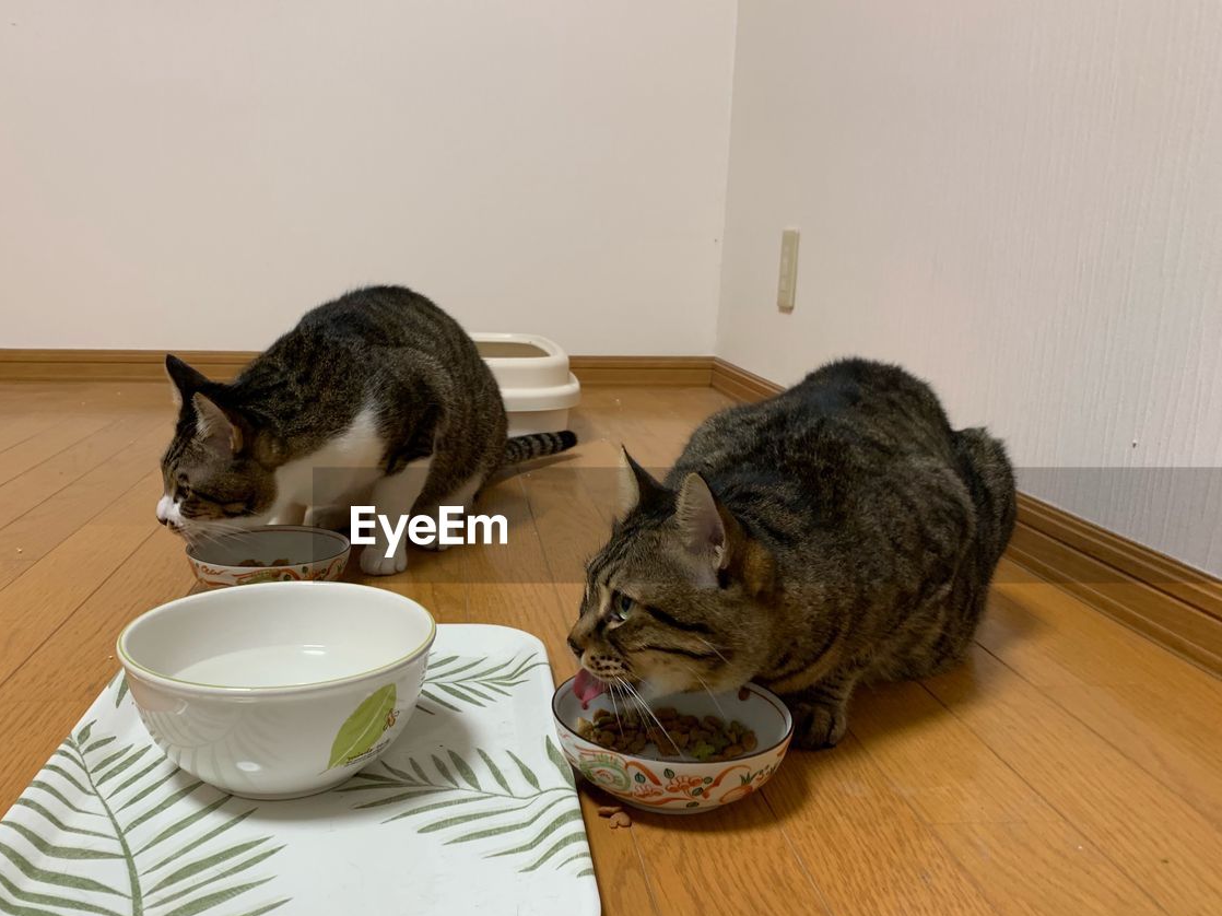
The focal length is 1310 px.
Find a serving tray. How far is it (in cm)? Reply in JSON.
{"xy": [286, 866], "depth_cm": 61.9}
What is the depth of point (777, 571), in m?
0.685
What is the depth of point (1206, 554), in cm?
86.5
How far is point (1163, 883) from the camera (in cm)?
64.2
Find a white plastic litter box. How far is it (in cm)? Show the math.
Location: (531, 379)
Edge pixels: (496, 332), (565, 429)
Size in the image = sqrt((565 - 496)^2 + (429 - 332)^2) = 119 px
Actual size ≈ 14.2 cm
Distance = focal length * actual size / size in the image = 1310 * 14.2 / 119 = 156.3 cm
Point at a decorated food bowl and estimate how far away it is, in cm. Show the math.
Location: (678, 768)
Edge pixels: (563, 749), (787, 749)
Size in the image = 787 - 563 = 224 px
Actual size ≈ 11.4 cm
Distance = focal length * actual size / size in the image = 1310 * 11.4 / 224 = 66.7 cm
